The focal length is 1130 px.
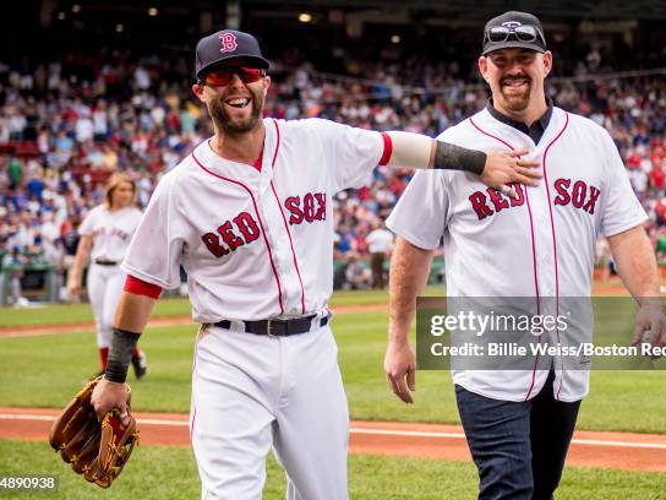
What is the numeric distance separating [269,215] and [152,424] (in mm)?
5628

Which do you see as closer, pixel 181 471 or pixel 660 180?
pixel 181 471

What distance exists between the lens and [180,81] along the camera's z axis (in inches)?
1360

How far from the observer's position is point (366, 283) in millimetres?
30131

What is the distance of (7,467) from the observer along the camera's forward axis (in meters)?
7.86

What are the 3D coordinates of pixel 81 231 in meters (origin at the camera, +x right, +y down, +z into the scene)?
(-2.64, -0.20, 11.91)

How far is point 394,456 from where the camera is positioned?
813 centimetres

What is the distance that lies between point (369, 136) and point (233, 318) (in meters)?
0.98

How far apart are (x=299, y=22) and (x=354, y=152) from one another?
35665 mm

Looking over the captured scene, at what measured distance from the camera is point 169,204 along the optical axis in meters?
4.44

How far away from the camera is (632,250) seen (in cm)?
462

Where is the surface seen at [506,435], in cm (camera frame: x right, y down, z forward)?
(66, 71, 430)

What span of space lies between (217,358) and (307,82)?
32433 millimetres

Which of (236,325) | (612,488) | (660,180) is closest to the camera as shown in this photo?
(236,325)

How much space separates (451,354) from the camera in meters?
4.65

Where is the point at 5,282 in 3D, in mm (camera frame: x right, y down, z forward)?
(-7226, 716, 25088)

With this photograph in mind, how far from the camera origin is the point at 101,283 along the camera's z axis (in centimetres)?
1181

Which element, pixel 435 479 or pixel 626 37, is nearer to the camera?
pixel 435 479

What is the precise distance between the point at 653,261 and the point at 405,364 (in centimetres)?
110

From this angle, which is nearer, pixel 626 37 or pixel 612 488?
pixel 612 488

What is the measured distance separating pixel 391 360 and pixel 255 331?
67 centimetres

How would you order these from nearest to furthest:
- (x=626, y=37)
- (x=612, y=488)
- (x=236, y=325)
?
(x=236, y=325) → (x=612, y=488) → (x=626, y=37)

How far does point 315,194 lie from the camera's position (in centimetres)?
461
